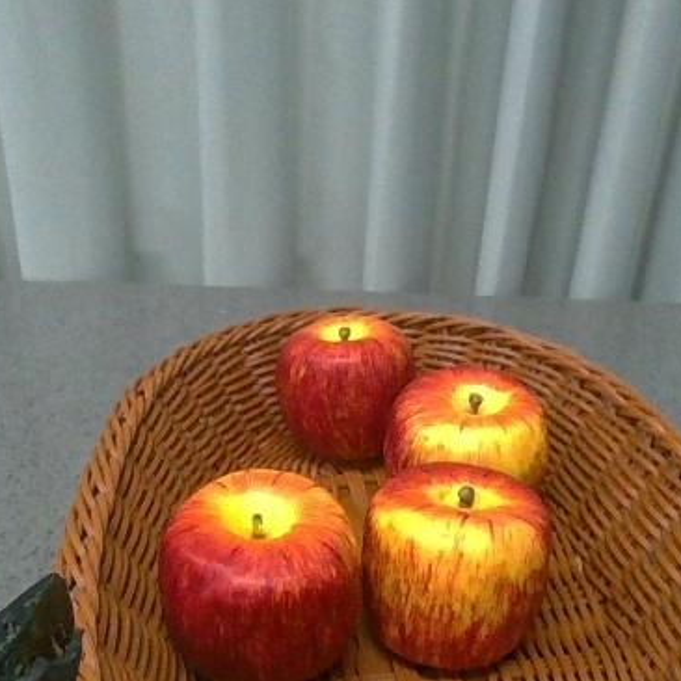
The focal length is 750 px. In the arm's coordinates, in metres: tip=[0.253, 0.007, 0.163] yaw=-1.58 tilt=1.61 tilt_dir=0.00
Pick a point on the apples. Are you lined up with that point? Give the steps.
Apples: at (456, 564)
Going straight down, the gripper lands: below the picture
Gap right in the picture ≈ 0.042 m
Gap up in the picture ≈ 0.111 m
Picture right, in the arm's axes = (cos(yaw), sin(yaw)) = (cos(-1.58), sin(-1.58)) = (-0.009, -1.000)
Picture up, in the arm's axes = (-sin(yaw), cos(yaw)) = (1.000, -0.009)
Move = gap right × picture right + gap up × picture up = 0.042 × (-0.009, -1.000) + 0.111 × (1.000, -0.009) = (0.111, -0.043) m
New position = tip + move = (0.253, 0.007) + (0.111, -0.043) = (0.364, -0.036) m
Distance to move = √(0.111² + (-0.043)²) = 0.119 m
Lined up (within 0.02 m)? 0.119 ≥ 0.02, so no
